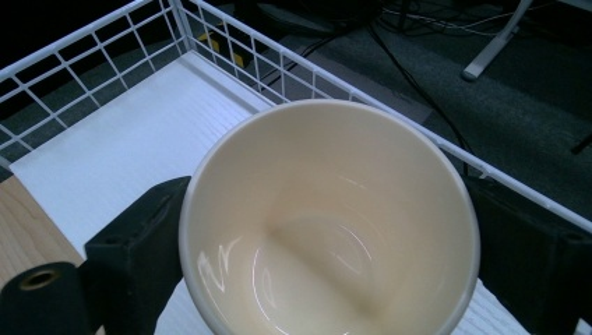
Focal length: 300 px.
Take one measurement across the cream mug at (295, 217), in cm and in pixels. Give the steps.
True span ≈ 7.6 cm
Endpoints: (182, 217), (475, 217)
Span in pixels = 475 - 182 = 293 px
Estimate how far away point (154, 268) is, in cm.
6.5
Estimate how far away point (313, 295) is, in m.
0.108
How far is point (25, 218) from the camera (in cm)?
39.2
